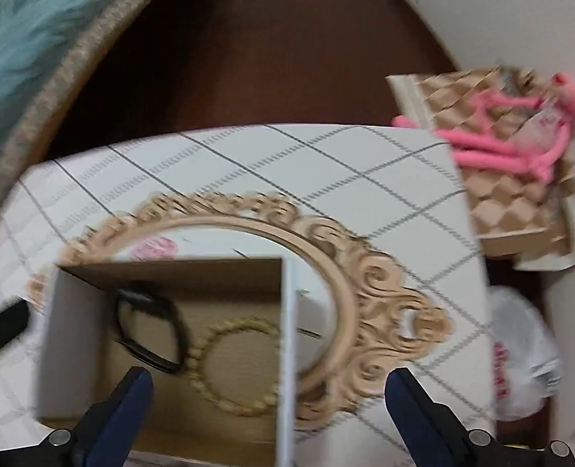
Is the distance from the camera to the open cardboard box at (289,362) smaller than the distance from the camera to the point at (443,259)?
Yep

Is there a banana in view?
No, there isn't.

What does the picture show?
It shows an open box holding a black ring-shaped item and a beaded ring-shaped item, on a light surface with a tan scrollwork pattern.

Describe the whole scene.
An open box with white edges and a brown inside sits on a light, tile-like surface decorated with a tan ornate design, and it holds a dark ring and a yellowish beaded loop. Dark gripper tips show along the lower and left edges. A patterned item with something pink on it is at the upper right, with a clear or whitish plastic bag below it.

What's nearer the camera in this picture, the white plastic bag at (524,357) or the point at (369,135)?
The point at (369,135), I think.

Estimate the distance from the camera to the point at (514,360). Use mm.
Depth: 427 millimetres.

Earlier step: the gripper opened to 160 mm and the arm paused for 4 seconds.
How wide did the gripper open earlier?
The gripper opened to 160 mm.

